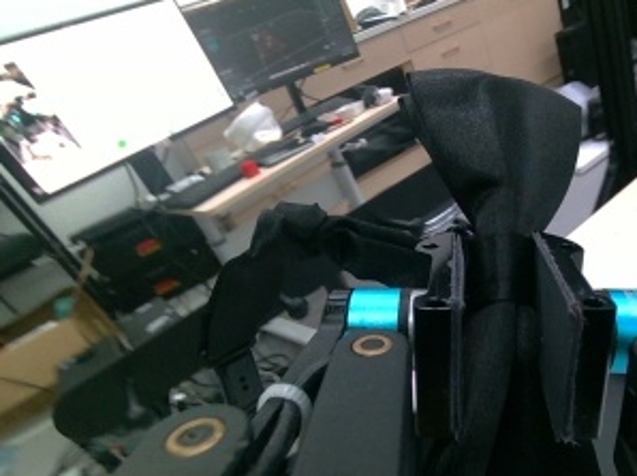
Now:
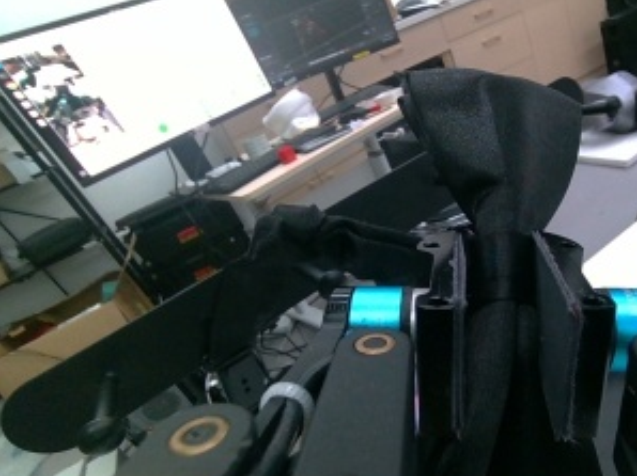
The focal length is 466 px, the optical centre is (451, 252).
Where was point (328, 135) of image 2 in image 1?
[291, 148]
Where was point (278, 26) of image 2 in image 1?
[238, 41]
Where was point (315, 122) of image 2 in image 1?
[277, 135]
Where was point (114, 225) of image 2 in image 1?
[67, 239]
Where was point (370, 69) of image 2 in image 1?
[331, 81]
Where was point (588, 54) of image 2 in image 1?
[543, 65]
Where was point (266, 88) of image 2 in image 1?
[226, 102]
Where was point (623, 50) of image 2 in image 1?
[577, 60]
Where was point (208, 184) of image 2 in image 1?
[170, 199]
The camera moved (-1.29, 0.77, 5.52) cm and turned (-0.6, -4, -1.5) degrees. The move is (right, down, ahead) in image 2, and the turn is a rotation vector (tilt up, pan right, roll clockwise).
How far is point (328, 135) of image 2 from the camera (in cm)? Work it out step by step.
In image 1: (291, 148)
Lens distortion: small
With the camera's turn undone = (291, 148) rotated by (0.6, 4, 1.5) degrees = (329, 141)
Shift in y = 141 - 135 = 6 px, too small to triangulate
Depth ≈ 136.3 cm
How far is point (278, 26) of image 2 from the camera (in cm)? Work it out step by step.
In image 1: (238, 41)
Lens distortion: small
With the camera's turn undone = (238, 41) rotated by (0.6, 4, 1.5) degrees = (281, 36)
Shift in y = 36 - 26 = 10 px
Pixels from centre = 36 - 252 = -216 px
Depth = (focal length · move down - pixels from centre · move ahead) / shift = (466 · 0.77 - (-216) · 5.52) / 10 = (358.82 - (-1192.32)) / 10 = 1551.14 / 10 = 155.1 cm
